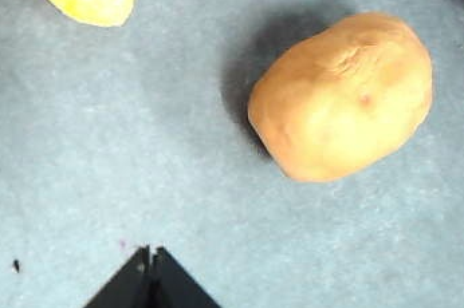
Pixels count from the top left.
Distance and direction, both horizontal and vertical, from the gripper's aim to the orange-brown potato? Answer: Right 7.2 centimetres / up 0.5 centimetres.
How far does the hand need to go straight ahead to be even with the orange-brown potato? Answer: 10.9 centimetres.
